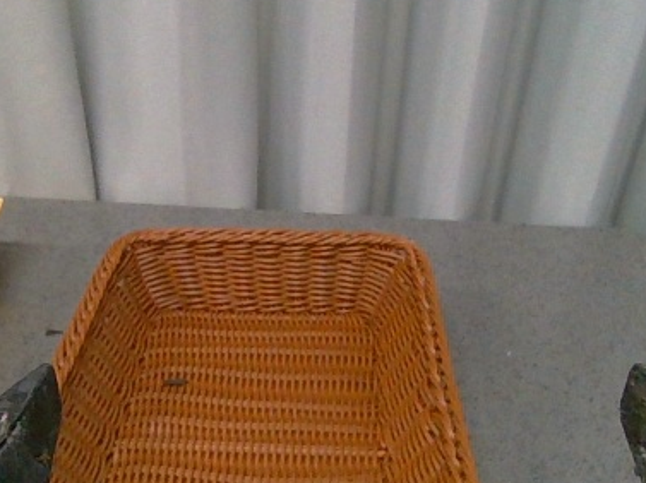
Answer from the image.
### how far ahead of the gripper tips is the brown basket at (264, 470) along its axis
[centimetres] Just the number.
20.4

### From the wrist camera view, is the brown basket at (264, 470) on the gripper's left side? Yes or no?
yes

